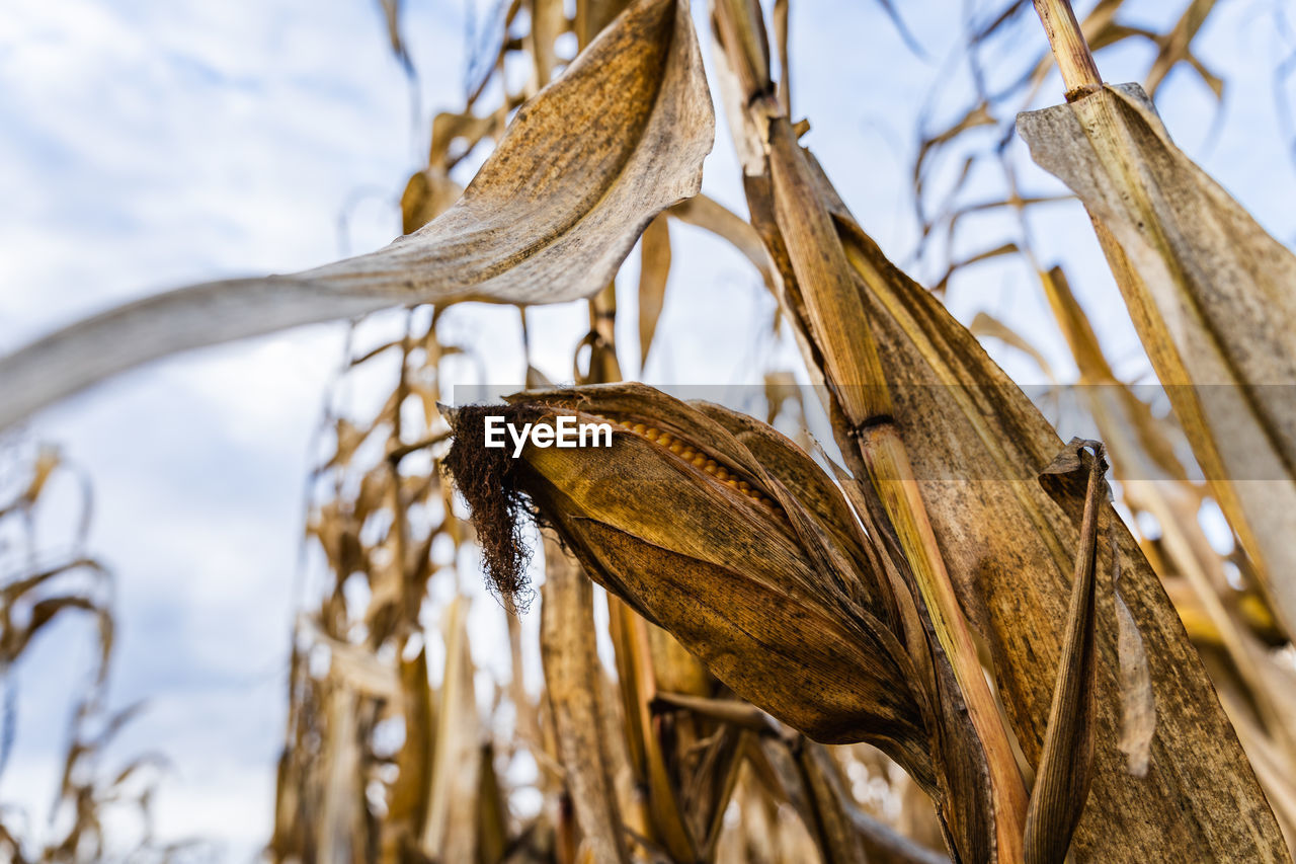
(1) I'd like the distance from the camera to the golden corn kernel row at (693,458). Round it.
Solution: I'd estimate 39 cm.
